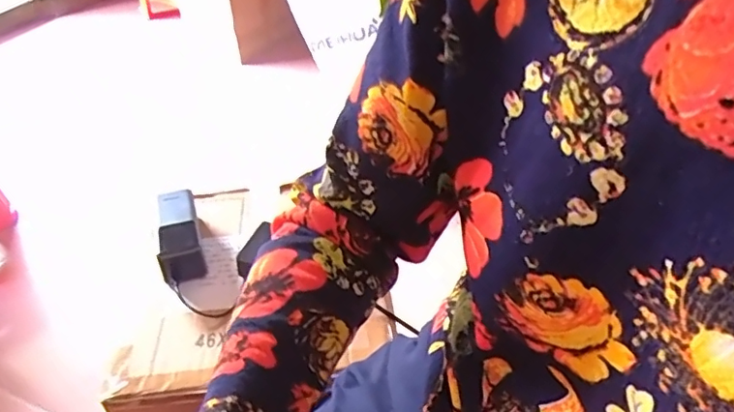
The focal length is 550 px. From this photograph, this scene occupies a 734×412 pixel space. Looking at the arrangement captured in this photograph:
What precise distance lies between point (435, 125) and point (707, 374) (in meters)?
0.165

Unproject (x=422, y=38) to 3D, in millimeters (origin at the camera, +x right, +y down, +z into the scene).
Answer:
(27, -82, 267)

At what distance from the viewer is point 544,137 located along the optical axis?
8.77 inches

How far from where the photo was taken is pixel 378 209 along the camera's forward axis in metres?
0.324

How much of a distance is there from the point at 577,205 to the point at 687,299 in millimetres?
50

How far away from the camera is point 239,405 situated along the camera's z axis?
0.819 ft

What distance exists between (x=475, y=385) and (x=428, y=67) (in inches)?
7.32

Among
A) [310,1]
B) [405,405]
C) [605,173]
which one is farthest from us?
[310,1]

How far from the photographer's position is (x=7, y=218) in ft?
5.047

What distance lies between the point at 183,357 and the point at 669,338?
1.700ft

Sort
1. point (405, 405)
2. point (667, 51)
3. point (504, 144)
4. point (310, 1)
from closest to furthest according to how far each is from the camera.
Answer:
point (667, 51) < point (504, 144) < point (405, 405) < point (310, 1)

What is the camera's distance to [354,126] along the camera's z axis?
0.315 m

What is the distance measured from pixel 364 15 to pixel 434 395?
1064mm

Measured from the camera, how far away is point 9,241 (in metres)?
1.578

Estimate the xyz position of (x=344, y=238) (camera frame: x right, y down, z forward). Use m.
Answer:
(-0.014, 0.020, 0.330)

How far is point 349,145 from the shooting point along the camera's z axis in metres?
0.322

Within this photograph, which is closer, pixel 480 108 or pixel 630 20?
pixel 630 20

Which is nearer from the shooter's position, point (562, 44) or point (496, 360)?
point (562, 44)

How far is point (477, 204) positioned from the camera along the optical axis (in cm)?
27.5

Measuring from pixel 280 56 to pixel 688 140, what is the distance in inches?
89.75

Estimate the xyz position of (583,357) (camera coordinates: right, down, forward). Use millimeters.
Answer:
(100, 70, 253)

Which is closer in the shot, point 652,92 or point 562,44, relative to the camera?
point 652,92

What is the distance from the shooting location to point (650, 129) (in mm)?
182
